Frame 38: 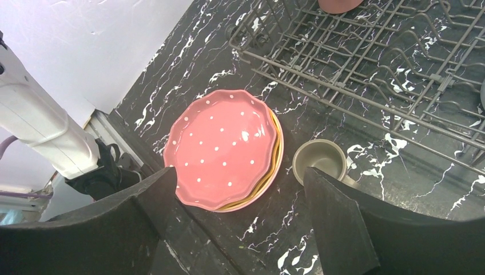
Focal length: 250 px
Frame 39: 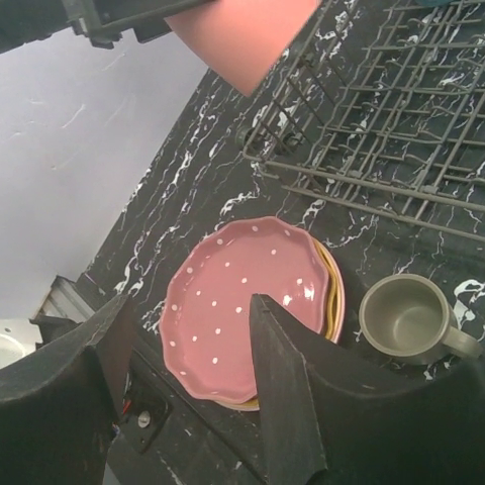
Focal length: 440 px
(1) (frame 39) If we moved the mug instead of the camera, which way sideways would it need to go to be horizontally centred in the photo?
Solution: left
